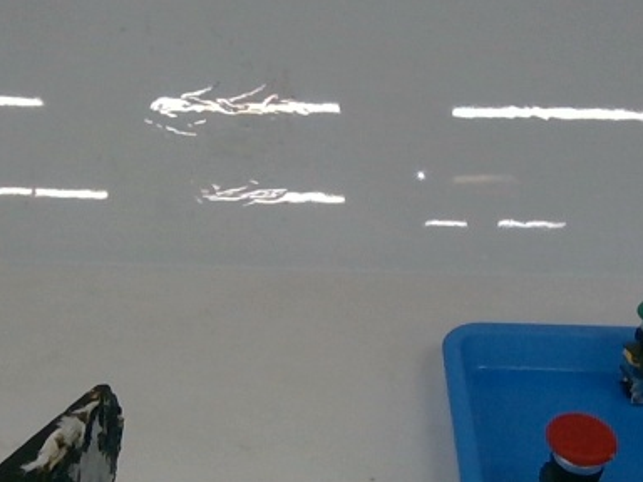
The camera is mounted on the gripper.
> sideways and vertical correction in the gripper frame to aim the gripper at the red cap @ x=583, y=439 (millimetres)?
Right: 125 mm / down: 212 mm
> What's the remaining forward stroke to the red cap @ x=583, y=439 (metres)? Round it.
~0.20 m
